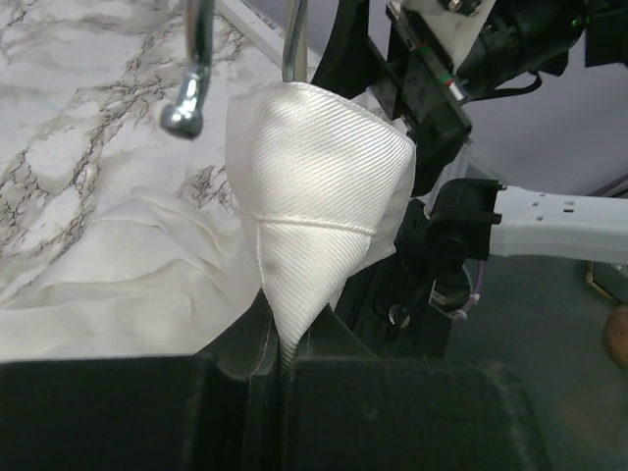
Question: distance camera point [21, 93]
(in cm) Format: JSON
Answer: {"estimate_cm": 39.2}

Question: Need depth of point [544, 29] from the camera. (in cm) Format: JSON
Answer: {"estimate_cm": 24.5}

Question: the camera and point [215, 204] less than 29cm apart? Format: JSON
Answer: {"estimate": false}

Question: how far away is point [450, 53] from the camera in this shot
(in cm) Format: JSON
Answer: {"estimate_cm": 22.1}

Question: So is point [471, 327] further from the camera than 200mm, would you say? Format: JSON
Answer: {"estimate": true}

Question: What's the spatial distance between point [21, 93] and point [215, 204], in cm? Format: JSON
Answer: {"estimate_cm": 22.4}

